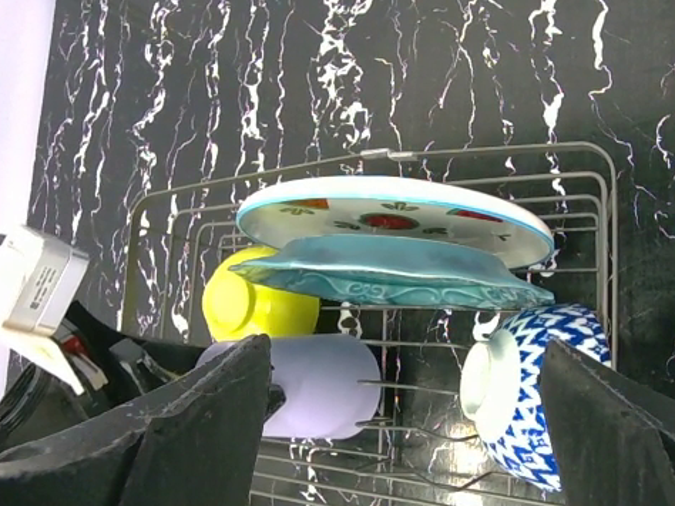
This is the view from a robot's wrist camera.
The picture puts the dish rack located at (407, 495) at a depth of 18.2 inches.
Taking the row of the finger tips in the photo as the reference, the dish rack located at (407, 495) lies below it.
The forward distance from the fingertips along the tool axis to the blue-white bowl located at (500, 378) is 3.2 inches.
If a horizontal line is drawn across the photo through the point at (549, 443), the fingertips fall above it.
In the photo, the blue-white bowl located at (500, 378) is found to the right of the gripper.
